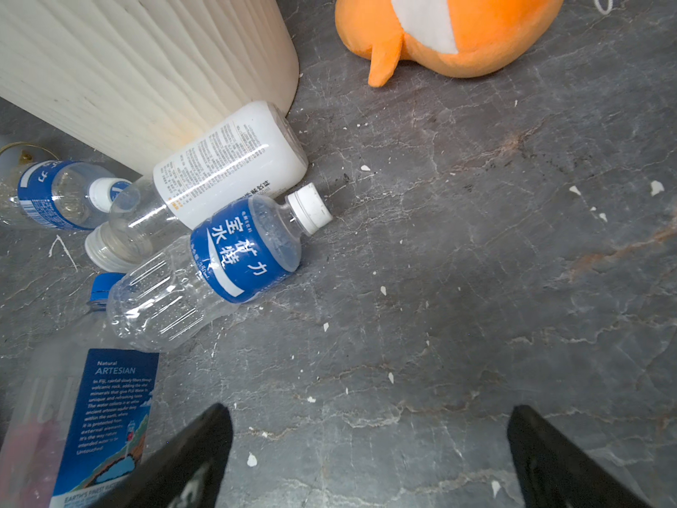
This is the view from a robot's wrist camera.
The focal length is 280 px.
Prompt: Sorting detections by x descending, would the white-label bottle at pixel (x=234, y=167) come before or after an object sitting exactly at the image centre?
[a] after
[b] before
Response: [a] after

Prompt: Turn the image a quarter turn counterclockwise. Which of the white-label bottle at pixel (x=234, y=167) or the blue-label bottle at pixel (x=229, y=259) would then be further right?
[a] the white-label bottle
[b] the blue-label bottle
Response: [b] the blue-label bottle

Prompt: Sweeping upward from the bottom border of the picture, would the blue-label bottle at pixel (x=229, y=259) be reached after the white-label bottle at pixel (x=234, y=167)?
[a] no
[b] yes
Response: [a] no

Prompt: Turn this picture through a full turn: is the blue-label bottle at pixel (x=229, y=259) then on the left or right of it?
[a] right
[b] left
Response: [b] left

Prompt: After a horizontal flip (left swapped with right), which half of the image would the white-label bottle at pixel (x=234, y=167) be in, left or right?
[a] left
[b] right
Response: [b] right

